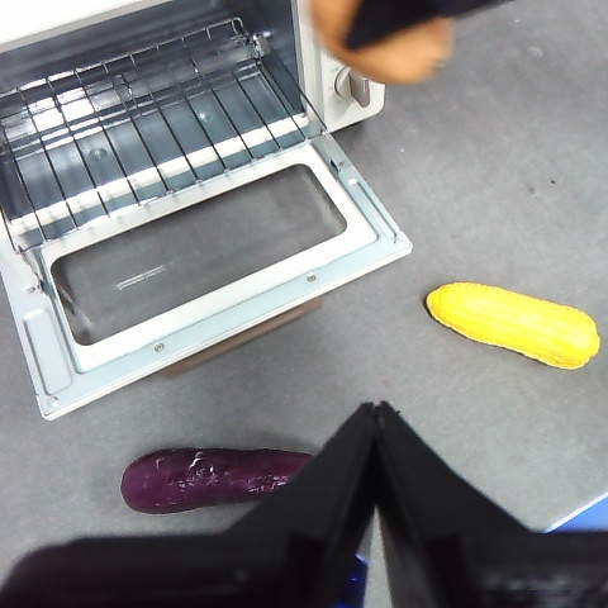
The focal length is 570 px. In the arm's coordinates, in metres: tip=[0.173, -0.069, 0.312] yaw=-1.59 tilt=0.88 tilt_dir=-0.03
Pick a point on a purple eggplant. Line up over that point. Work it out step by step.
Purple eggplant: at (207, 479)
Spot straight below the gripper: (370, 576)
Gap right in the picture ≈ -0.108 m
Gap up in the picture ≈ 0.054 m
Picture right, in the arm's axes = (cos(yaw), sin(yaw)) = (cos(-1.59), sin(-1.59)) = (-0.019, -1.000)
Picture up, in the arm's axes = (-sin(yaw), cos(yaw)) = (1.000, -0.019)
Move = gap right * picture right + gap up * picture up = -0.108 * (-0.019, -1.000) + 0.054 * (1.000, -0.019) = (0.056, 0.107) m
New position = tip + move = (0.173, -0.069) + (0.056, 0.107) = (0.229, 0.038) m
Length of the move = sqrt(0.056^2 + 0.107^2) = 0.121 m
Lined up to begin with (within 0.02 m)? 0.121 >= 0.02, so no
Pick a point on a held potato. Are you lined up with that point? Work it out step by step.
Held potato: at (390, 42)
Spot straight below the gripper: (370, 576)
Gap right in the picture ≈ 0.006 m
Gap up in the picture ≈ 0.183 m
Picture right, in the arm's axes = (cos(yaw), sin(yaw)) = (cos(-1.59), sin(-1.59)) = (-0.019, -1.000)
Picture up, in the arm's axes = (-sin(yaw), cos(yaw)) = (1.000, -0.019)
Move = gap right * picture right + gap up * picture up = 0.006 * (-0.019, -1.000) + 0.183 * (1.000, -0.019) = (0.183, -0.009) m
New position = tip + move = (0.173, -0.069) + (0.183, -0.009) = (0.356, -0.078) m
Length of the move = sqrt(0.183^2 + (-0.009)^2) = 0.183 m
Lined up (within 0.02 m)? 0.183 >= 0.02, so no
